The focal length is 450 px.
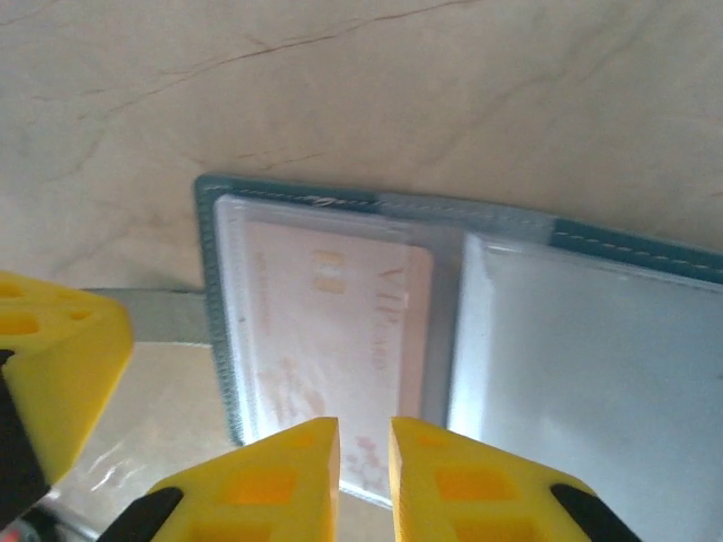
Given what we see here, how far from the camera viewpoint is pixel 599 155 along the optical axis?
3.57 inches

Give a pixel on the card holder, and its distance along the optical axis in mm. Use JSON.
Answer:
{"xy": [565, 361], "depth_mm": 100}

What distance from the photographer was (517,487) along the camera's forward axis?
63 millimetres

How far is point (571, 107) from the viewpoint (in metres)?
0.090

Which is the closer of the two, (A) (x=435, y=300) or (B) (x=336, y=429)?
(B) (x=336, y=429)

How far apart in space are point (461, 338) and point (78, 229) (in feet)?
0.484

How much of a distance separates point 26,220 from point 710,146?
0.730 feet

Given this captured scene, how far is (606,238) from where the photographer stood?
0.092 metres

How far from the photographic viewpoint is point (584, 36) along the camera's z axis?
8.5 cm

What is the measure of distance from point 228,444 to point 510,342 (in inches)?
5.02

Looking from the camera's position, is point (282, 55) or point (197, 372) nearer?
point (282, 55)

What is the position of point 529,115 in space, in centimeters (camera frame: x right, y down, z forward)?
(3.7, -3.3, 9.3)

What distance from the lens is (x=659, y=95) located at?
0.083 m

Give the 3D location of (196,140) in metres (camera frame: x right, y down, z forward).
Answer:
(-0.047, -0.039, 0.130)

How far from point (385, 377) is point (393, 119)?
67 millimetres

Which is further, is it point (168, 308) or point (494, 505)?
point (168, 308)

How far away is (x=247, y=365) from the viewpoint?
0.475 feet

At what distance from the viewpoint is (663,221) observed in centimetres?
9.0
